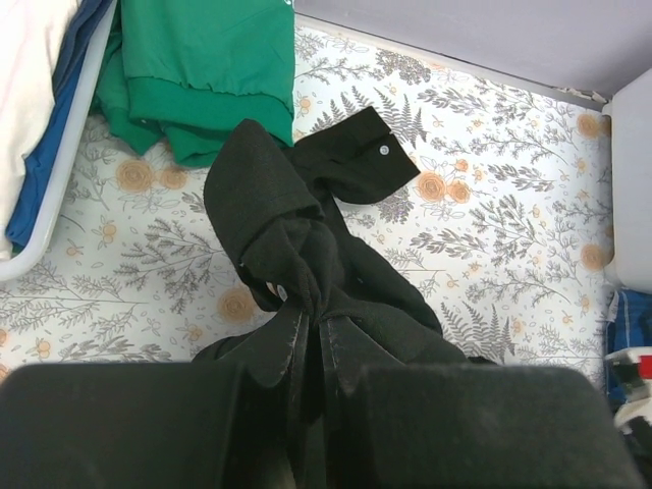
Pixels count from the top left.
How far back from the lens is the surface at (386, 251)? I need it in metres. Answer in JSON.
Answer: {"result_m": 0.490}
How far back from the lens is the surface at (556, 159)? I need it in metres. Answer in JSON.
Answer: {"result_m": 0.573}
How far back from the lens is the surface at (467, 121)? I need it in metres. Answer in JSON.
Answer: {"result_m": 0.548}
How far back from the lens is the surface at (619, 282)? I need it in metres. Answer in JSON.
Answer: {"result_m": 0.542}
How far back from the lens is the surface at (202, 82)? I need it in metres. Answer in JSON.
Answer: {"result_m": 0.408}
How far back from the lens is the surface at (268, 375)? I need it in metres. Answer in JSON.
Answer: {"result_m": 0.070}
